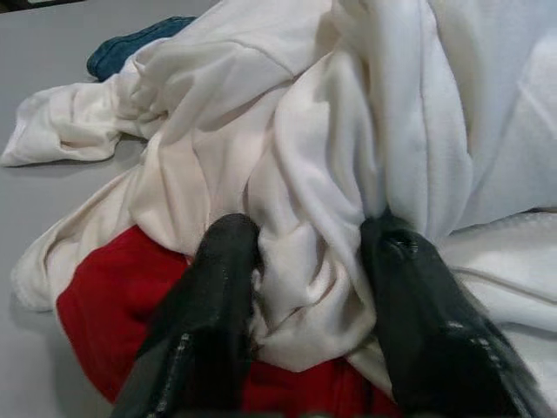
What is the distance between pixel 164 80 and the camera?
0.143 m

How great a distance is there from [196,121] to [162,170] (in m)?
0.021

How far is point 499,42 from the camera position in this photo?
84mm

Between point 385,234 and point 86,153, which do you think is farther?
point 86,153

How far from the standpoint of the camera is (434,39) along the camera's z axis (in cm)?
8.5

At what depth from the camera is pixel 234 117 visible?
0.114 m

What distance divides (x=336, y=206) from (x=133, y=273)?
2.53 inches

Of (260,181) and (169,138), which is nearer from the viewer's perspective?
(260,181)

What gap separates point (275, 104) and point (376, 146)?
1.45 inches

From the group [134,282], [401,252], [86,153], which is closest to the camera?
[401,252]

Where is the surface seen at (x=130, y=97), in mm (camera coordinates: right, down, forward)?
(-96, -73, 228)

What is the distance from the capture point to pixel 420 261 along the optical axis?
0.235ft

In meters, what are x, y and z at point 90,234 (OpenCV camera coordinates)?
(-0.079, 0.010, 0.147)

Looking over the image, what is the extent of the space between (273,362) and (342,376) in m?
0.017

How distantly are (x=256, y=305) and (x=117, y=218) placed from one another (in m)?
0.092

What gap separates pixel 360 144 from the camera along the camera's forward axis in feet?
0.287

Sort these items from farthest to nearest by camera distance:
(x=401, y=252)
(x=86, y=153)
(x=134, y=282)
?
(x=86, y=153)
(x=134, y=282)
(x=401, y=252)

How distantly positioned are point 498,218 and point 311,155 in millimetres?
59

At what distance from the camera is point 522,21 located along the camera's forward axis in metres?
0.085

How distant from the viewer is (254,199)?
9.4 cm

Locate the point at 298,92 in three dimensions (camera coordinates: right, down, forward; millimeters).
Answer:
(5, -32, 96)

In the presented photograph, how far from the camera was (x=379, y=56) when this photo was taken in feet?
0.266
